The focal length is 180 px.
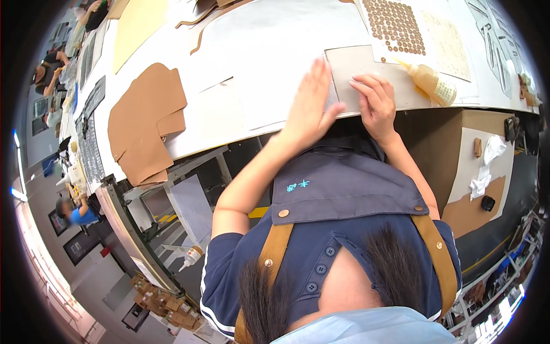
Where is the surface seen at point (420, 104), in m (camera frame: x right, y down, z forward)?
(0.301, -0.147, 0.281)

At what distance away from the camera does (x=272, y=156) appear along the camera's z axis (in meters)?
0.312

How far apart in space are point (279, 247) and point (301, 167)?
162mm

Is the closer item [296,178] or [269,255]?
[269,255]

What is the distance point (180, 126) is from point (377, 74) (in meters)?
0.479

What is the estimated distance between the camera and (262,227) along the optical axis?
250mm

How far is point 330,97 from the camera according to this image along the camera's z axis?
1.055 feet

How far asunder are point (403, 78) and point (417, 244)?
0.324m

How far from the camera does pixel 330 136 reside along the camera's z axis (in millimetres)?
450

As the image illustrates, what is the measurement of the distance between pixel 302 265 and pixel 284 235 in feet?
0.155

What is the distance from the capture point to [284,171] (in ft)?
1.135

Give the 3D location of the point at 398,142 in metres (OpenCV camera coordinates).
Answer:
(0.239, -0.059, 0.310)

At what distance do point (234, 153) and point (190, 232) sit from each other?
0.663 m

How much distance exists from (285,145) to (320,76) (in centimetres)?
13.6

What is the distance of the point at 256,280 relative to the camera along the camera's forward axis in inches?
7.33

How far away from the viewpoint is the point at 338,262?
7.26 inches

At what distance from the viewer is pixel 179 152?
16.98 inches

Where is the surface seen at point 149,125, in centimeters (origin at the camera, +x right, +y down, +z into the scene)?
(-38.9, -13.2, 38.9)

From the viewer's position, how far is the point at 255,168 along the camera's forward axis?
328mm
